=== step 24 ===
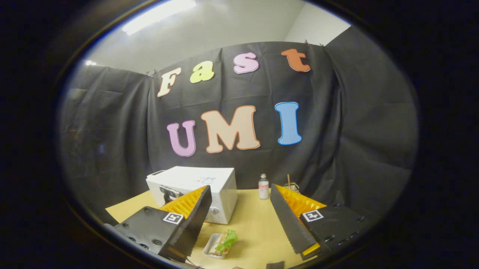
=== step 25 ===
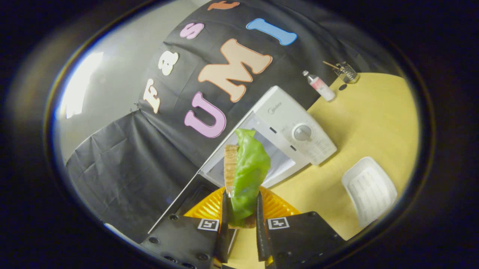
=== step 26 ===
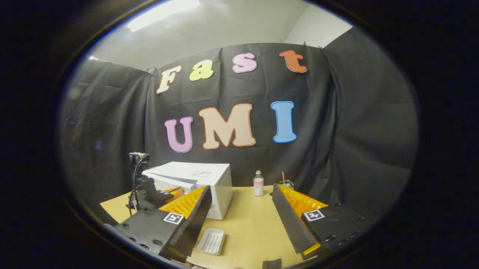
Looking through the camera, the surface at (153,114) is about 88.1 centimeters away.
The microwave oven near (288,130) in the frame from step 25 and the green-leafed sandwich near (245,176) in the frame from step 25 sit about 18.5 centimeters from each other.
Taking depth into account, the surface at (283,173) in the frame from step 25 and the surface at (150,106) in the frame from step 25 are 120.1 centimeters apart.
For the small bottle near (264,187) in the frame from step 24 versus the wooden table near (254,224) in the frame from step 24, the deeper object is the small bottle.
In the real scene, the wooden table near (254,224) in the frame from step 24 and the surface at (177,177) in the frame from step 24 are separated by 46.0 centimeters, point to point.
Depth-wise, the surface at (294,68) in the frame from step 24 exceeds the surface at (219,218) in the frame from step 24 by 23.9 centimeters.
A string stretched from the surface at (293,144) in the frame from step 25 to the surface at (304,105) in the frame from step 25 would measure 41.3 centimeters.
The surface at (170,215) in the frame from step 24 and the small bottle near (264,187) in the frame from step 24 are 63.8 centimeters apart.
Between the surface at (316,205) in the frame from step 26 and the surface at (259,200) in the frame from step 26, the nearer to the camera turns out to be the surface at (316,205) in the frame from step 26.
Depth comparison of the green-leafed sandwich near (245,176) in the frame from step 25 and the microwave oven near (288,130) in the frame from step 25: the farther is the microwave oven.
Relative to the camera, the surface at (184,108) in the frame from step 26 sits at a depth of 82.2 centimeters.
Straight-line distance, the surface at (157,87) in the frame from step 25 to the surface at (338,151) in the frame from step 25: 118.8 centimeters.
